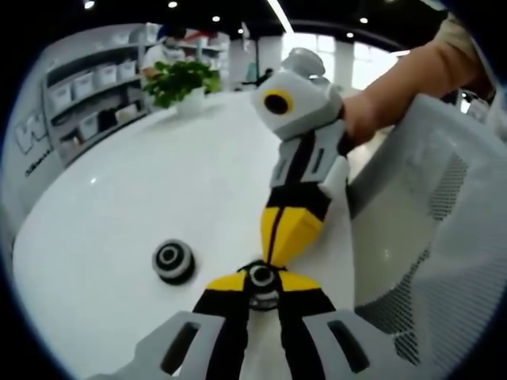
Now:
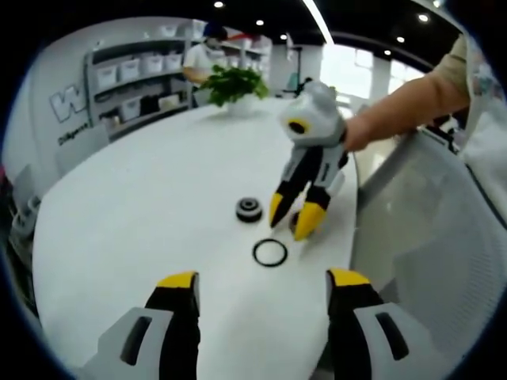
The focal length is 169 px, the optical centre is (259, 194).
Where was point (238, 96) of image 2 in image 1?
[185, 92]
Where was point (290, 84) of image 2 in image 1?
[248, 75]
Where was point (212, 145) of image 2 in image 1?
[150, 155]
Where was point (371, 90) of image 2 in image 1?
[336, 74]
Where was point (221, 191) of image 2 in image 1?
[145, 226]
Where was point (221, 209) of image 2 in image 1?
[143, 258]
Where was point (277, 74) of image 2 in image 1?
[236, 69]
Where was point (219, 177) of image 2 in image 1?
[147, 203]
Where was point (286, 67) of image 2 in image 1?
[244, 60]
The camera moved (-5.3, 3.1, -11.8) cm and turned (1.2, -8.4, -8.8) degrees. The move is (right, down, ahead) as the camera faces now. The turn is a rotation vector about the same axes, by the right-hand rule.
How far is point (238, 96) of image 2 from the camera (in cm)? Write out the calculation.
In image 1: (185, 92)
Lens distortion: too large to triangulate
Depth by eye ≈ 72.1 cm
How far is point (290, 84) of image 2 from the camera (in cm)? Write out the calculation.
In image 1: (248, 75)
Lens distortion: too large to triangulate
Depth by eye ≈ 173.8 cm
